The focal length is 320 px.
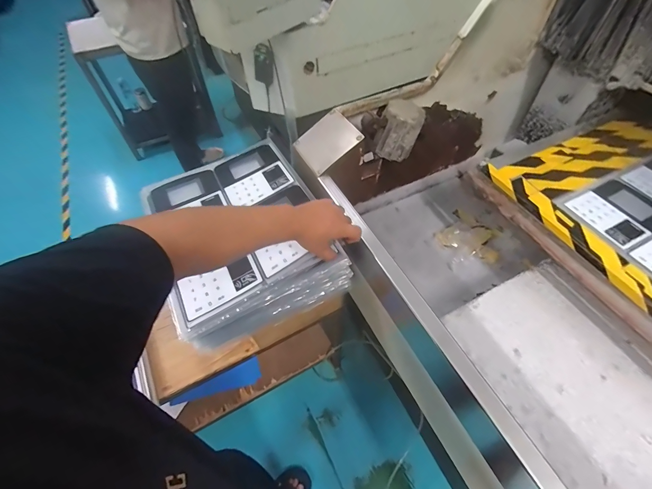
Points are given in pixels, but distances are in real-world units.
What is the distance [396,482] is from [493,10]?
1.403 metres

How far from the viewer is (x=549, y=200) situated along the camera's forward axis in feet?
2.368

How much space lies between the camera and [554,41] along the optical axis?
84.8cm

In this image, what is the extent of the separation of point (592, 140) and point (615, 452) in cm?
73.4

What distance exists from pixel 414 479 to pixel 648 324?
0.915 m

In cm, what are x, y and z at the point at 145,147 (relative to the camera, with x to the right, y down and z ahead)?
(-115.3, -61.6, 202.0)

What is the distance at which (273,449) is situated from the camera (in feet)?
3.852

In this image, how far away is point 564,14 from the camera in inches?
31.98

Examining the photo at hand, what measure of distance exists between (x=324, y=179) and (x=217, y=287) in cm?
31.1

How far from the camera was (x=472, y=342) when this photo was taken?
650 mm

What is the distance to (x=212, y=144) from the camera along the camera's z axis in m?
2.013

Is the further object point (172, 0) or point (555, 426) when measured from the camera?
point (172, 0)

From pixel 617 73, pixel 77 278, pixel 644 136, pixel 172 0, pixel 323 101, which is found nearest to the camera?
pixel 77 278

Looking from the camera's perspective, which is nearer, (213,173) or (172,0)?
(213,173)

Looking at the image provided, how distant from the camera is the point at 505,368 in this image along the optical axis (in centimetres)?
61.6

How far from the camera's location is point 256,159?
2.518 feet

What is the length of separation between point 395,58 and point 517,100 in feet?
2.097

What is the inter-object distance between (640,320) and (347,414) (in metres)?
0.961

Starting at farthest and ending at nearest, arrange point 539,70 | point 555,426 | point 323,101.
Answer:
point 323,101
point 539,70
point 555,426

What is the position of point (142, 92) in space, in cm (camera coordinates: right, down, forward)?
(-118.8, -97.9, 204.5)

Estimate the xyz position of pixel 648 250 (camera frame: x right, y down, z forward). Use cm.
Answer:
(64.9, 1.2, 63.8)

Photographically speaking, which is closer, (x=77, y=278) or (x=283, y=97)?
(x=77, y=278)

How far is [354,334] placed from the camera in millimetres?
1132
